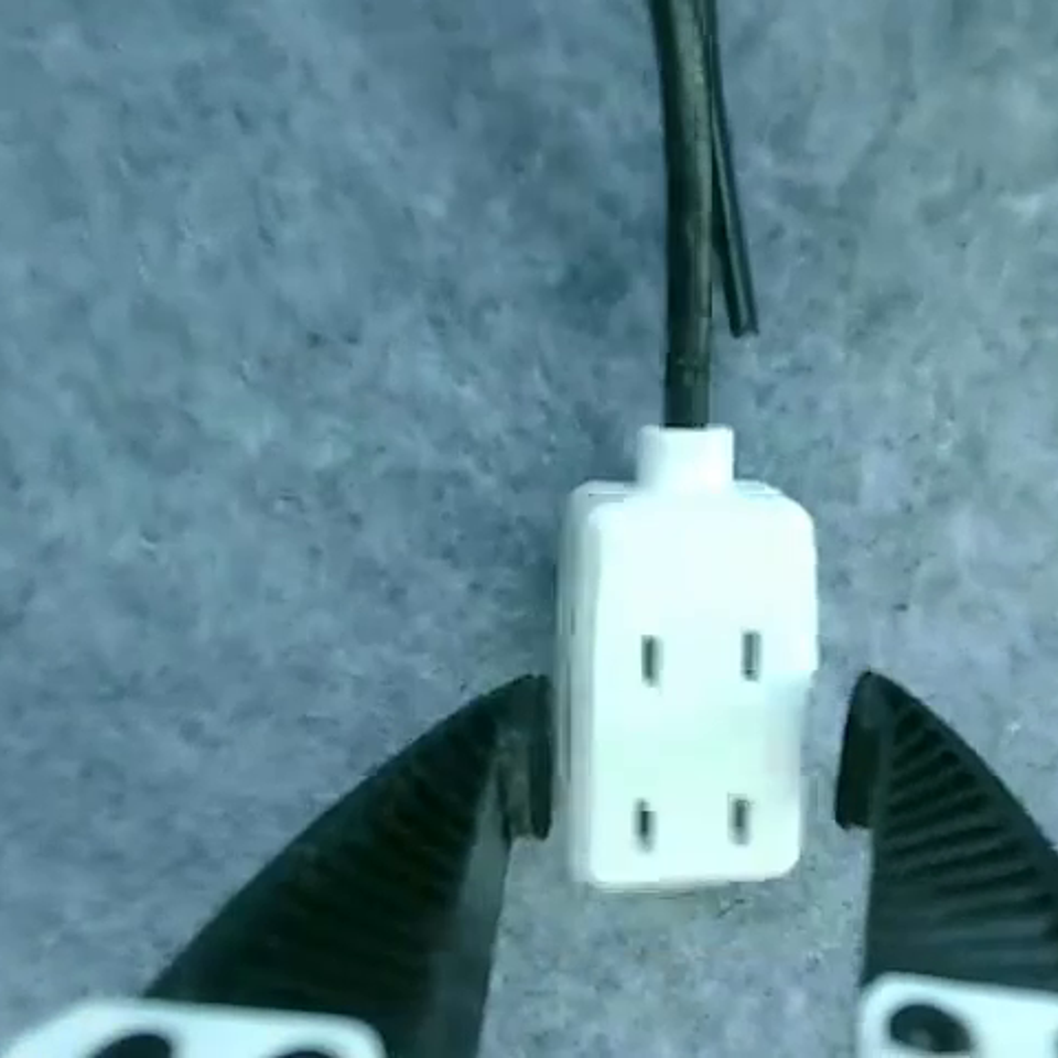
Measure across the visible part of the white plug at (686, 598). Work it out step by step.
Real span ≈ 5.3 cm
Endpoints: (686, 430), (686, 887)
Apparent span = 887 - 430 = 457 px
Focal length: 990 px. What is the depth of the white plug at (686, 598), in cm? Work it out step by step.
Distance = focal length · real span / apparent span = 990 · 5.3 / 457 = 11.5 cm
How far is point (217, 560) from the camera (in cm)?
13.1
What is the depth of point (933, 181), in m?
0.128
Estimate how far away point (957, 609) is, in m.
0.137
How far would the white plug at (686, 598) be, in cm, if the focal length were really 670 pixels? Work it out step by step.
Distance = focal length · real span / apparent span = 670 · 5.3 / 457 = 7.8 cm
